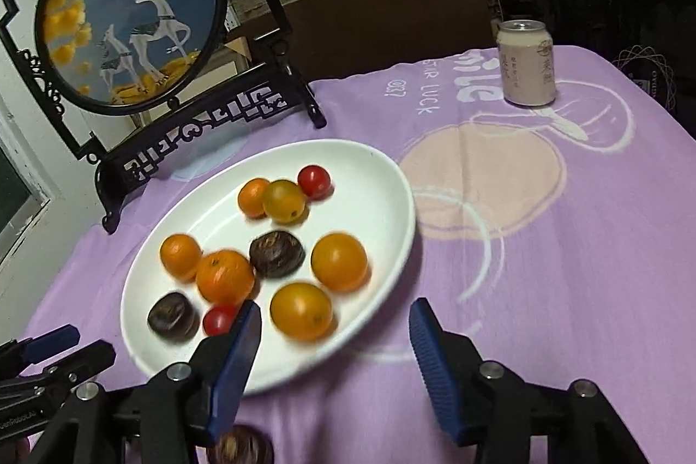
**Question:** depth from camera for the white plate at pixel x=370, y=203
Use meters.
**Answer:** 0.27 meters

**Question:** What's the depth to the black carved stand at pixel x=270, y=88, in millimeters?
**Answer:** 462 millimeters

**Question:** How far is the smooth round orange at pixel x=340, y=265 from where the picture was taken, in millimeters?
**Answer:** 199 millimeters

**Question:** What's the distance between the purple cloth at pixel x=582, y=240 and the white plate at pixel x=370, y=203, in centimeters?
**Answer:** 16 centimeters

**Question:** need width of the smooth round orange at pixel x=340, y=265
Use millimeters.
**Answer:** 35 millimeters

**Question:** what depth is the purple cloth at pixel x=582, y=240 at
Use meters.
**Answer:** 0.18 meters

